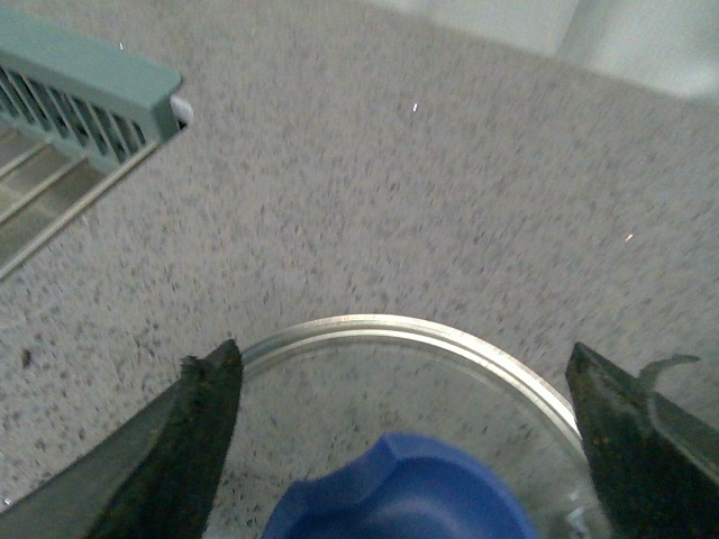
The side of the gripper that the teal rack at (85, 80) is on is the left.
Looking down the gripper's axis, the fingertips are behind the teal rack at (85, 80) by 208 mm.
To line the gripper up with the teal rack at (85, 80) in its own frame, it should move 172 mm to the left and 36 mm up.
